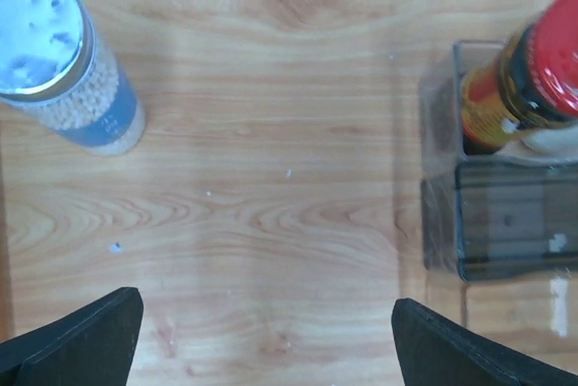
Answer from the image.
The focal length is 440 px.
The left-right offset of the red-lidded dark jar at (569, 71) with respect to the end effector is 0.149 meters right.
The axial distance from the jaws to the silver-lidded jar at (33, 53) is 0.098 meters.
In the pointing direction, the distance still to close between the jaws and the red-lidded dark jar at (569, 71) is 0.128 meters.
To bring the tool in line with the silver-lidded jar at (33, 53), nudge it left.
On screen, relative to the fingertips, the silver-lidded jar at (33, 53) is higher.
